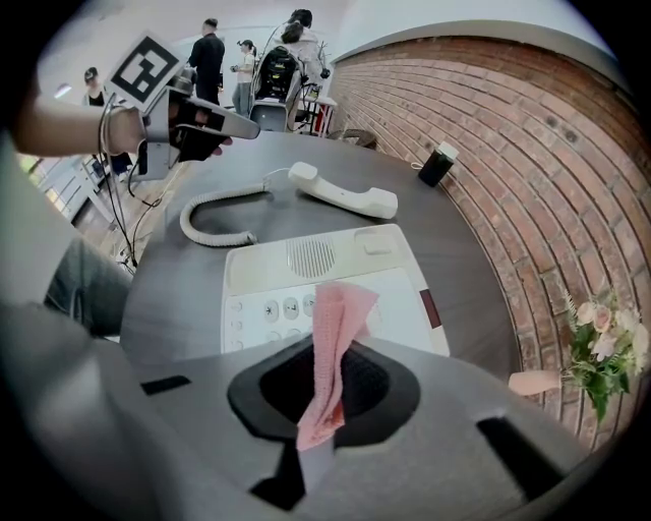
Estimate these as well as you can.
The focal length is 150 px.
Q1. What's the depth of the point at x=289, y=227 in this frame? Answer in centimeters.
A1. 22.8

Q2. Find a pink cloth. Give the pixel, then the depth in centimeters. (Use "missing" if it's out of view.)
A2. x=331, y=345, 8.4 cm

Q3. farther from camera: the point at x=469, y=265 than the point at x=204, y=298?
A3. yes

